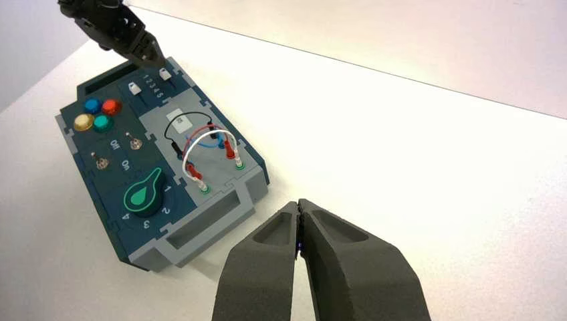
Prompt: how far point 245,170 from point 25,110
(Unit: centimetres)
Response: about 55.8 cm

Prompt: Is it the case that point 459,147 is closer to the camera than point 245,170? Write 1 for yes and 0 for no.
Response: 0

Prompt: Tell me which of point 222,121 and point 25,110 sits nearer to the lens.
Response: point 222,121

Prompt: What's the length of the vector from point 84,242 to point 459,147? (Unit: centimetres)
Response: about 63.7 cm

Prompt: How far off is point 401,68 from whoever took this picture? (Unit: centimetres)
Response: about 55.0 cm

